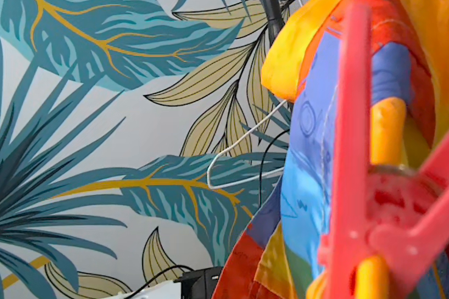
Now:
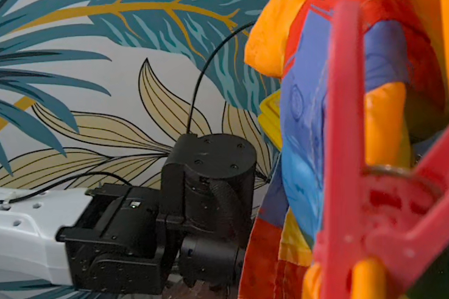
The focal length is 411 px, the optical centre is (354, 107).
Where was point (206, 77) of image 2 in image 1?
[202, 246]
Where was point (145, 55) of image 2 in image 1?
[157, 224]
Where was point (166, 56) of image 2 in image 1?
[174, 225]
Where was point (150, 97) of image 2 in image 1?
[149, 262]
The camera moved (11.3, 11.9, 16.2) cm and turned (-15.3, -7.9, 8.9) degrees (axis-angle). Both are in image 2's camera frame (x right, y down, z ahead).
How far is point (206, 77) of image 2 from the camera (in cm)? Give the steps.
Same point in image 1: (202, 246)
Lens distortion: small, but non-square pixels can throw off triangulation
Estimated depth ~ 76.7 cm
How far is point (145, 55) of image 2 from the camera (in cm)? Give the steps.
Same point in image 1: (157, 224)
Lens distortion: small, but non-square pixels can throw off triangulation
Estimated depth ~ 70.4 cm
